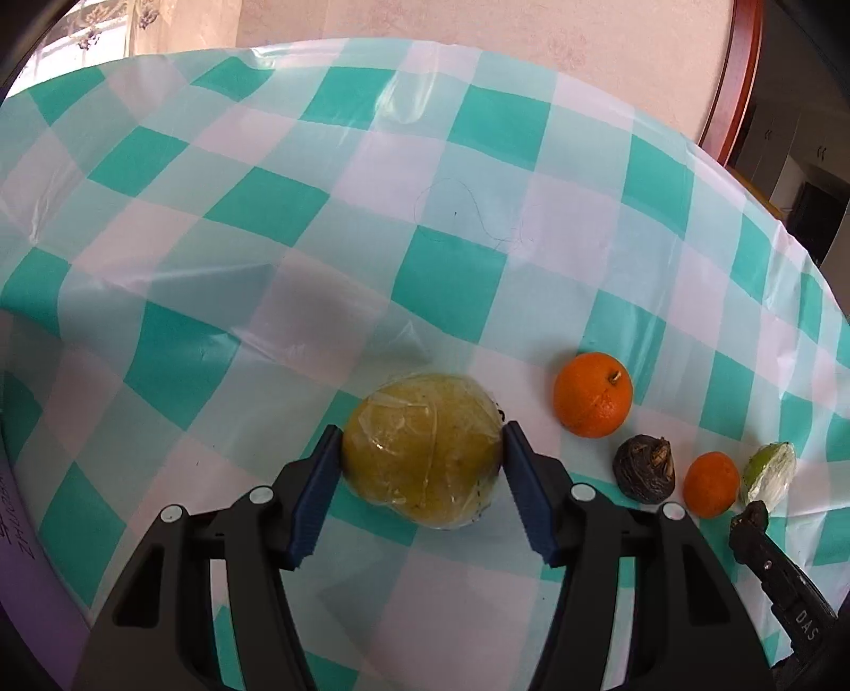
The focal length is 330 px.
### If the yellow-green fruit at 423,442 were picked up and set down at the orange at 594,392, which way would it have moved across the image: left or right? Answer in JSON.
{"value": "right"}

### Considering the gripper fingers open to 0.13 m, is the yellow-green fruit at 423,442 too wide to fit between them? Answer in JSON.
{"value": false}

